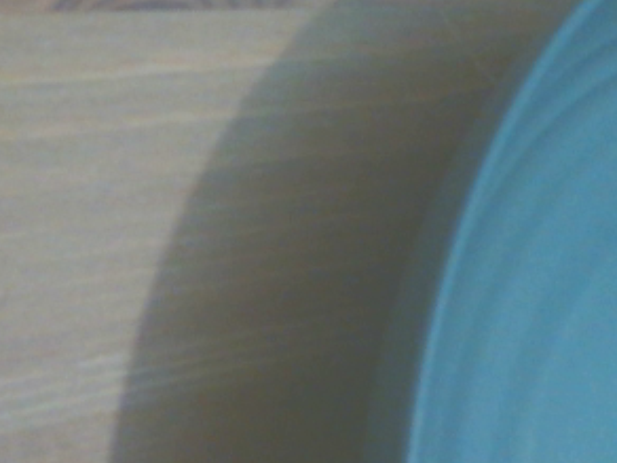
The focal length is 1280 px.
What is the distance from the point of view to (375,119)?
6.73 inches

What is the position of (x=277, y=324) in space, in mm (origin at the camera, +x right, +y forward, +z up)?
(-4, 160, -12)

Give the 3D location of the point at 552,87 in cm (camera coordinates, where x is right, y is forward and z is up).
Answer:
(3.3, 17.3, 1.9)

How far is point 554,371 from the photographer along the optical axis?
17.8 cm

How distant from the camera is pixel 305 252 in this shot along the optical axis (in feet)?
0.534

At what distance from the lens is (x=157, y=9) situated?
0.505 ft

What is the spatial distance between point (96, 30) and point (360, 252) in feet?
0.148

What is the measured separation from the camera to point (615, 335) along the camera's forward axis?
0.185 m

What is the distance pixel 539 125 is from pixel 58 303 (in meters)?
0.070

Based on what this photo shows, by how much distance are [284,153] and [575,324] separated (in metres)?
0.050

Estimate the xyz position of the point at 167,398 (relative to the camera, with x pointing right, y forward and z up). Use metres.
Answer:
(-0.016, 0.150, -0.020)

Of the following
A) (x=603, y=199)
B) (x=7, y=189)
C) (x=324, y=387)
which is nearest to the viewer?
(x=7, y=189)

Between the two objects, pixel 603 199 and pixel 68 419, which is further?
pixel 603 199

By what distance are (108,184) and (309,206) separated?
0.092 feet

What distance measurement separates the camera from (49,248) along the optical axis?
0.144 metres

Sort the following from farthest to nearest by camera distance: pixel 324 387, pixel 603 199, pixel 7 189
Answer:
pixel 603 199, pixel 324 387, pixel 7 189

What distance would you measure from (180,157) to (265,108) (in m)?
0.014

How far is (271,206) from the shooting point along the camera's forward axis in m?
0.161

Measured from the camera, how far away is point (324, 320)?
0.536 ft

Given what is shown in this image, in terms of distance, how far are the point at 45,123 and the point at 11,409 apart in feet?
0.105

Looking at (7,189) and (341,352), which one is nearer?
(7,189)

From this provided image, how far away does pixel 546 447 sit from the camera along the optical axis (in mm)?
176

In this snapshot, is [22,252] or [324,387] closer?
[22,252]
